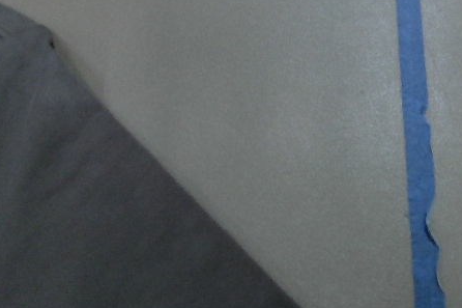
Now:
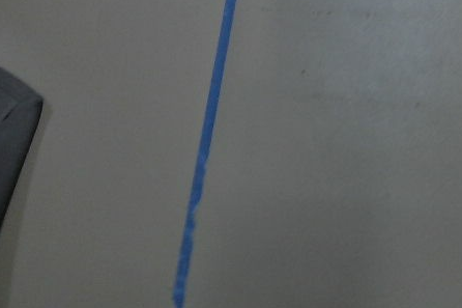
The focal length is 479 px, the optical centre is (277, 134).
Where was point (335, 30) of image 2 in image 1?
out of view
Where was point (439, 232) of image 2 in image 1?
out of view
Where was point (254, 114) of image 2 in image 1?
out of view
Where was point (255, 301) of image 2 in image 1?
out of view
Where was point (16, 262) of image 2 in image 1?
out of view
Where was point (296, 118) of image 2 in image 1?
out of view
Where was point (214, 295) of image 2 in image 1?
out of view
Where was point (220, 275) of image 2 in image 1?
out of view
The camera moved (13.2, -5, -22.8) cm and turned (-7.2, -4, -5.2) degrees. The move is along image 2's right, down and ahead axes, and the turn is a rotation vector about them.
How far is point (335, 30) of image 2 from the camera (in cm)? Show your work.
In image 1: out of view, so can't triangulate
Depth ≈ 42.4 cm
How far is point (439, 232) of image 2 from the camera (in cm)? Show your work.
In image 1: out of view, so can't triangulate
Depth ≈ 36.9 cm
